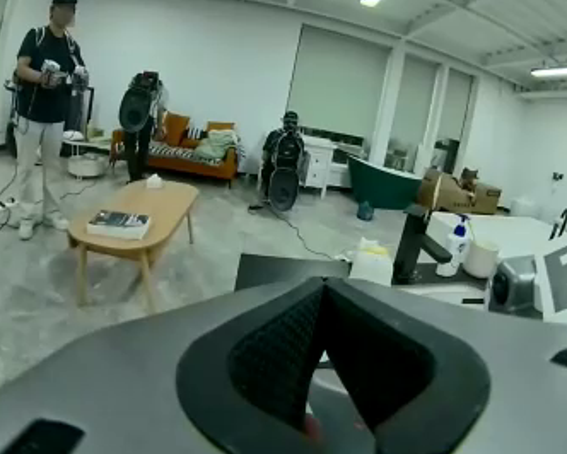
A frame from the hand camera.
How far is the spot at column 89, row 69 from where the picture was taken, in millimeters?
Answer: 3158
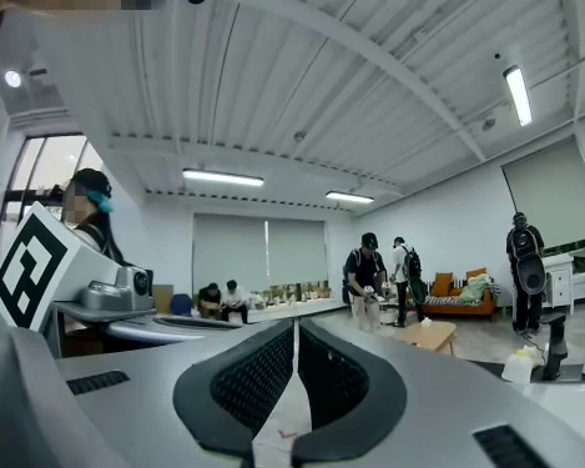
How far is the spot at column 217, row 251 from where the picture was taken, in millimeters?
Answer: 4132
